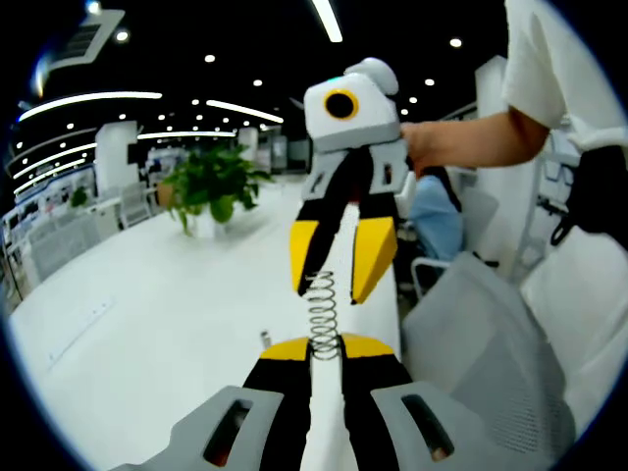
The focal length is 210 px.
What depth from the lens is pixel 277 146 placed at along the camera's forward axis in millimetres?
5450

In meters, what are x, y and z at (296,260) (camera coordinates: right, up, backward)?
(-0.015, -0.012, -0.128)

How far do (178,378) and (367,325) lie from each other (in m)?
0.305

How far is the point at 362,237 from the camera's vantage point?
11.5 centimetres

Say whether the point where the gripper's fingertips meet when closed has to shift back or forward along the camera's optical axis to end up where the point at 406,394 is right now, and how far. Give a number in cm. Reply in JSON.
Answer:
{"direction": "back", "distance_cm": 6.6}

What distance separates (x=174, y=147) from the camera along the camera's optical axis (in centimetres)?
442.1

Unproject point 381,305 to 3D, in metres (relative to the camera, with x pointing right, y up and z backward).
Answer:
(0.111, -0.120, -0.360)

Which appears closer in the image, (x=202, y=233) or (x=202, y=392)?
(x=202, y=392)

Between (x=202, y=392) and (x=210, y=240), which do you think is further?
(x=210, y=240)

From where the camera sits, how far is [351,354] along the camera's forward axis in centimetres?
8.4

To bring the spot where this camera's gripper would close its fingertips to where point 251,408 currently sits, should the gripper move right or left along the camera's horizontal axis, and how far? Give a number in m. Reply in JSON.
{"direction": "left", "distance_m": 0.025}

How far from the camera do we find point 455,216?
867 millimetres

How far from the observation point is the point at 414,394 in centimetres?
4.9

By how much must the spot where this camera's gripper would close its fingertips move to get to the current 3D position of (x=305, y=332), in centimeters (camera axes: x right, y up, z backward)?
(-2.7, -8.4, -18.6)

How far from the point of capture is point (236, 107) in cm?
434.9

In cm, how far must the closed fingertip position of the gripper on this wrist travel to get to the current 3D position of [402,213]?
9.2

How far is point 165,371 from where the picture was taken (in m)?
0.190

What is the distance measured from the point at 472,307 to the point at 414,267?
733 mm

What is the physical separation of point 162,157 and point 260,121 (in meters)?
3.089

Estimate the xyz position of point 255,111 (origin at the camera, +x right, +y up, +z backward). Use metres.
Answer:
(-1.791, 3.525, -4.720)

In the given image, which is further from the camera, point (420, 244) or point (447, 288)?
point (420, 244)

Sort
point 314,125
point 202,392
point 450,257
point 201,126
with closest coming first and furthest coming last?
point 314,125
point 202,392
point 450,257
point 201,126

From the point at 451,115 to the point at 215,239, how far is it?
5437mm

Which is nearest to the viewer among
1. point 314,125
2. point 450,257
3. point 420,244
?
point 314,125

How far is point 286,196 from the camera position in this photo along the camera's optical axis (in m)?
1.233

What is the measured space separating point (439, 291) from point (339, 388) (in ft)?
0.630

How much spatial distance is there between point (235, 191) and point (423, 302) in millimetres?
581
